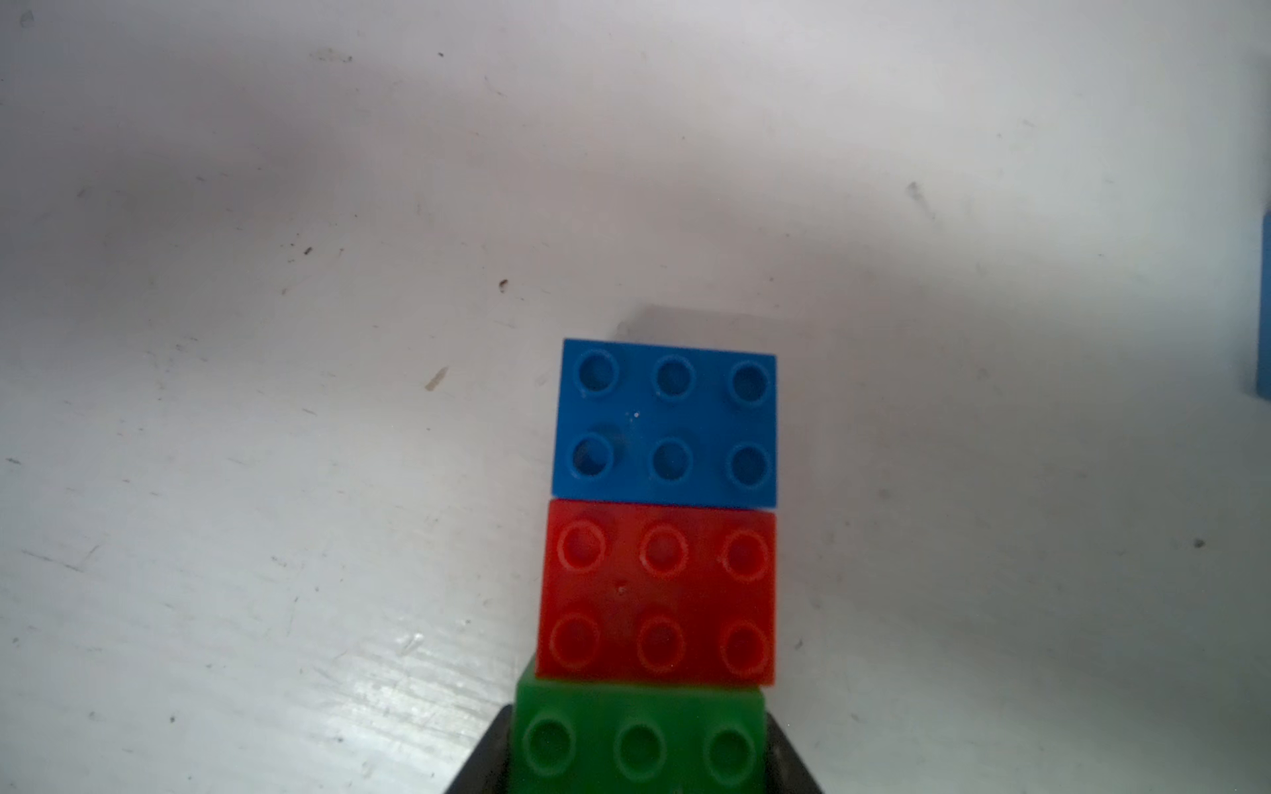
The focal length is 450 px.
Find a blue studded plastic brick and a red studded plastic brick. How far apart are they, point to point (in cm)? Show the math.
Blue studded plastic brick: at (667, 422), depth: about 8.3 cm
Red studded plastic brick: at (660, 594), depth: about 7.7 cm
Difference in the image plane: about 2.8 cm
Depth difference = 8.3 - 7.7 = 0.6 cm
Total distance = sqrt(difference in the image plane^2 + depth difference^2) = sqrt(2.8^2 + 0.6^2) = 2.9 cm
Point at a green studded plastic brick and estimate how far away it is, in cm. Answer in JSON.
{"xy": [639, 753], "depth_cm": 7.1}
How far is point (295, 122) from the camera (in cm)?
11.8
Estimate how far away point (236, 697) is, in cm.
11.3
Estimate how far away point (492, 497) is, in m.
0.12
